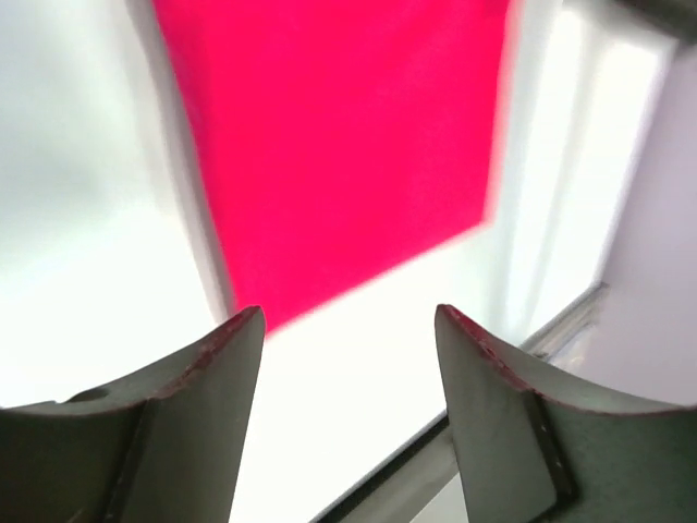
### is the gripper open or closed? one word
Open

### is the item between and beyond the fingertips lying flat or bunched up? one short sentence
It looks flat and smooth.

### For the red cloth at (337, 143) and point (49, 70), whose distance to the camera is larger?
The red cloth at (337, 143)

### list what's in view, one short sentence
Two dark gripper fingers, a bright pinkish-red flat item, a white surface and a pale purple-grey area on the right.

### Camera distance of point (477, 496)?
10.0cm

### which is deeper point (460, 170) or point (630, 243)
Point (630, 243)

